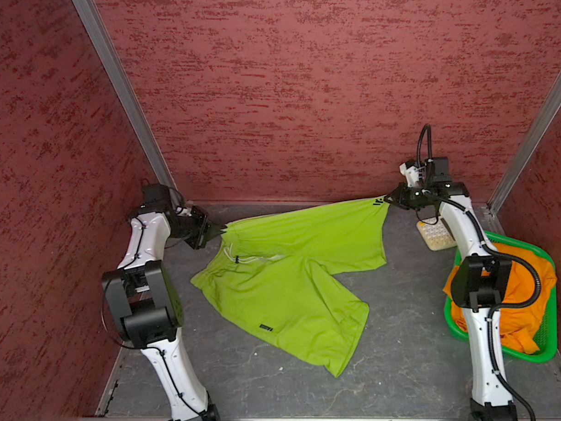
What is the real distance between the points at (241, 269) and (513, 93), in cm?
95.9
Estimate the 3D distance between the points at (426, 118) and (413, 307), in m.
0.57
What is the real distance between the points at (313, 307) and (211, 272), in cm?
33.1
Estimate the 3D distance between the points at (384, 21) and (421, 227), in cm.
63.4
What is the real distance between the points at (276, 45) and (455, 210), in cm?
60.7
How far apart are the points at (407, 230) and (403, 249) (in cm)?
9.5
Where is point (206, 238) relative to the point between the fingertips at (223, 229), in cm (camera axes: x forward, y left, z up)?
-7.7, 2.2, -2.7
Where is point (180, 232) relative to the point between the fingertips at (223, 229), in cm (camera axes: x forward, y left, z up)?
-13.1, 6.8, -1.1
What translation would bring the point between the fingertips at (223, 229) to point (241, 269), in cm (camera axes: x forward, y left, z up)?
7.4, -3.5, -12.4
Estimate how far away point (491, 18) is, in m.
0.81
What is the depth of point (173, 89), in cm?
94.6
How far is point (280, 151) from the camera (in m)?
1.10
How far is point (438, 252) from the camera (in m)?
1.12
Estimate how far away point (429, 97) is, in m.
0.96
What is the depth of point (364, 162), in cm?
113.6
